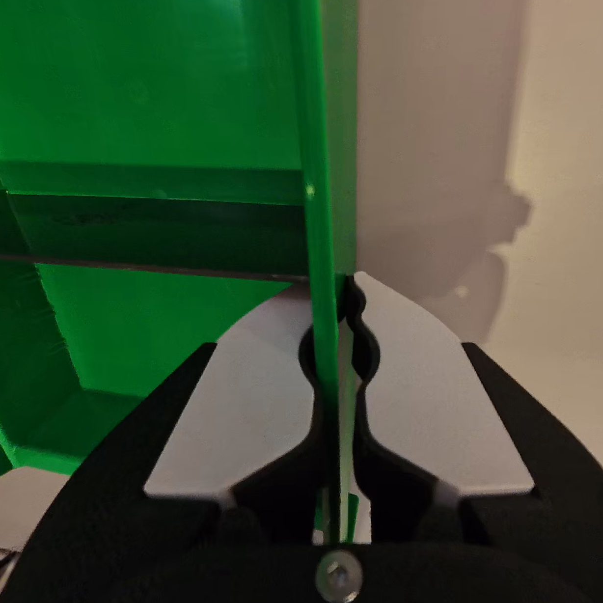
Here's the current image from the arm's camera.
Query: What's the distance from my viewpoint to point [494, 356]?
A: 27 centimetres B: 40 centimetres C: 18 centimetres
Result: C
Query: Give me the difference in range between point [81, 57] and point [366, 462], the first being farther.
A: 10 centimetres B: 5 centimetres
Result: A
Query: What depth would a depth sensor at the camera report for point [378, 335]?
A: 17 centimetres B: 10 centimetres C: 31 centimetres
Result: B
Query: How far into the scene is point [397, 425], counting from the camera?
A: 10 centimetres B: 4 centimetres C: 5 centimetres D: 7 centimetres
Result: D
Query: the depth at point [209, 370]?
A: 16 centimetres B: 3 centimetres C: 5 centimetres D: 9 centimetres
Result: D
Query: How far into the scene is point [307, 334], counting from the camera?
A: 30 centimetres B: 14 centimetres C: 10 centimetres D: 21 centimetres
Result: C
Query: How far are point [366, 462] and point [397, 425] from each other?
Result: 1 centimetre.
